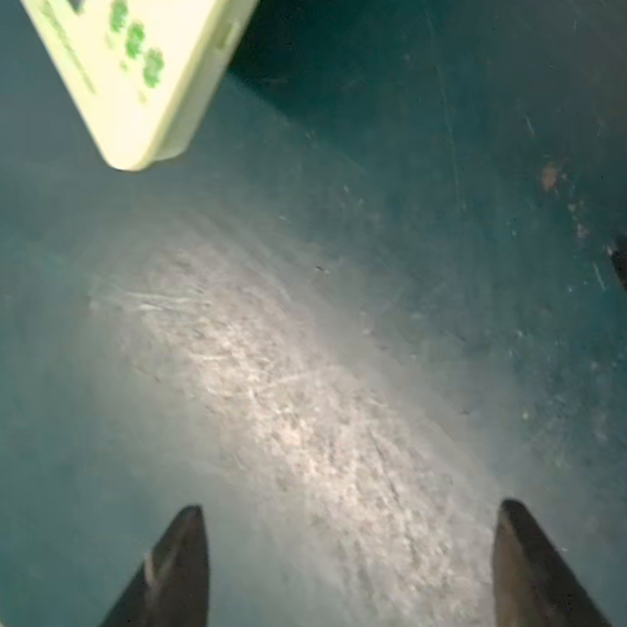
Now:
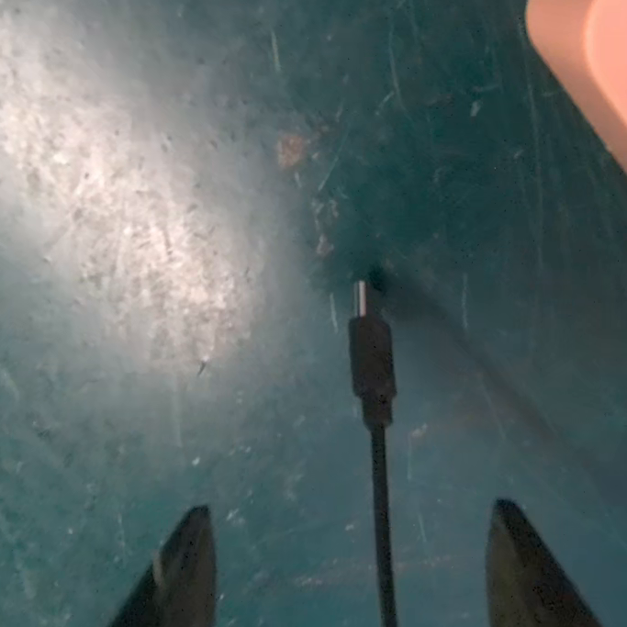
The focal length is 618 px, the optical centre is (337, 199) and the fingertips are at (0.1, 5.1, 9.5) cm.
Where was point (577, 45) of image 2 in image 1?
out of view
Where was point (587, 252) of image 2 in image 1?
out of view
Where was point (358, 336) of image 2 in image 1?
[616, 272]
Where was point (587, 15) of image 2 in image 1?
out of view
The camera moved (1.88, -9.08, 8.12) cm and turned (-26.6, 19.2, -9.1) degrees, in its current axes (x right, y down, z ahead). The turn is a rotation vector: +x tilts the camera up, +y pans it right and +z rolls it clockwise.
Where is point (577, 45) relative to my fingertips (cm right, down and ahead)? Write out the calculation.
Same point in image 1: out of view, so can't triangulate
Estimated depth ≈ 8.8 cm
Right of the camera ≈ 3.4 cm
Down from the camera ≈ -2.0 cm
Offset = (right, down, depth) − fingertips = (3.4, -2.0, 8.8) − (0.1, 5.1, 9.5) = (3.3, -7.1, -0.7) cm
If I closed now, would that point be between the fingertips? no
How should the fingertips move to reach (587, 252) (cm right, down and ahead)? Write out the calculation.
Same point in image 1: out of view, so can't triangulate
Estimated depth ≈ 12.6 cm
Right of the camera = (x − centre x) × depth ÷ focal length = (587 − 337) × 12.6 ÷ 618 = 5.1 cm
Down from the camera = (y − centre y) × depth ÷ focal length = (252 − 199) × 12.6 ÷ 618 = 1.1 cm
Offset = (right, down, depth) − fingertips = (5.1, 1.1, 12.6) − (0.1, 5.1, 9.5) = (5.0, -4.0, 3.1) cm
If I closed now, would that point be between the fingertips? no
